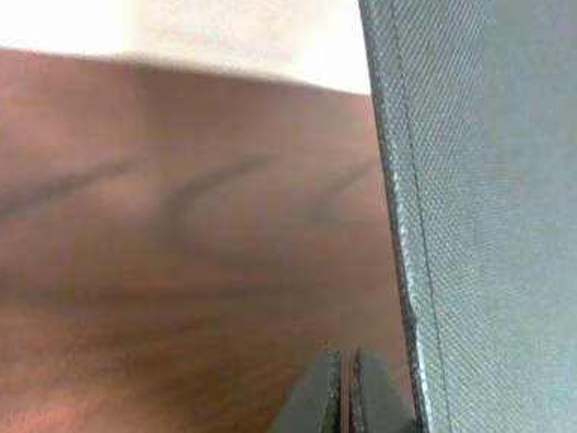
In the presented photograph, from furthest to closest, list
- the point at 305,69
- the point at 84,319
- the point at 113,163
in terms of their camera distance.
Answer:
the point at 305,69
the point at 113,163
the point at 84,319

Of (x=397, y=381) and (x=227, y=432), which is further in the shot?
(x=397, y=381)

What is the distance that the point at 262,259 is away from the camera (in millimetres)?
284

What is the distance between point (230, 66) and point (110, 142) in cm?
11.4

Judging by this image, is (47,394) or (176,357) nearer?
(47,394)

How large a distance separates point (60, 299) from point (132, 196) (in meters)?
0.063

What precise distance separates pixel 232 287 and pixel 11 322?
0.100 m

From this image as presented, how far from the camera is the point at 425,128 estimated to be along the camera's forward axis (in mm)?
88

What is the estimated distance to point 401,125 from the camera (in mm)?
84

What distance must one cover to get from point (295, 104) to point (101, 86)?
146 mm

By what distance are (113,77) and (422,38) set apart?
0.233m

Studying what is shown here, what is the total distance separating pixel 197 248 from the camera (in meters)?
0.262

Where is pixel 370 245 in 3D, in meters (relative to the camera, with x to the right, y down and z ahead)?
(0.059, 0.021, 0.347)

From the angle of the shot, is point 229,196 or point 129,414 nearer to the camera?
point 129,414

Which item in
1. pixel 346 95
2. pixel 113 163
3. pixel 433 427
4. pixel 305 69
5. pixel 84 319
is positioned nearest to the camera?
pixel 433 427

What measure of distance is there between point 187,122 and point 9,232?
12.0 cm

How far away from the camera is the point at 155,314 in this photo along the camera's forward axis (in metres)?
0.232

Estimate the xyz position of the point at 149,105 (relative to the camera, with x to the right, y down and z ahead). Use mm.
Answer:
(-79, -64, 288)

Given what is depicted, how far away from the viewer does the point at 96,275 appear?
225 millimetres

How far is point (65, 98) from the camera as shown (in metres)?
0.258

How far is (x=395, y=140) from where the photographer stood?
0.082m

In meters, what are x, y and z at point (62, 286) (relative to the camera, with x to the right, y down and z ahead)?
(-0.093, 0.029, 0.215)

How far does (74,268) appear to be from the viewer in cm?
22.1
